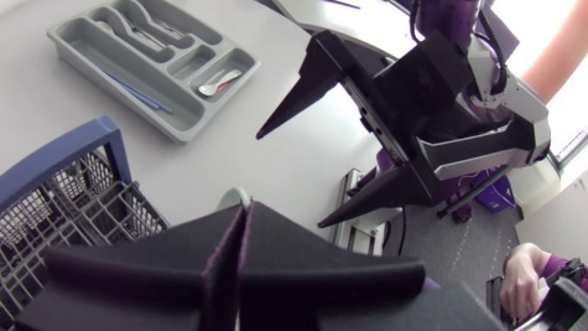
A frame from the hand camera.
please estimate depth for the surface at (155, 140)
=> 38.9 centimeters
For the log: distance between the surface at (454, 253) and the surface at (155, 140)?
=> 202.5 centimeters
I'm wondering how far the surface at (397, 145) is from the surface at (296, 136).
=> 34.2 centimeters
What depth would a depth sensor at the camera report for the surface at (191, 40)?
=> 49.0 centimeters
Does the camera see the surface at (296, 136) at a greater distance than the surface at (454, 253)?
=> no
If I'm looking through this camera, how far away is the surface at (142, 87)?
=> 42.4 centimeters
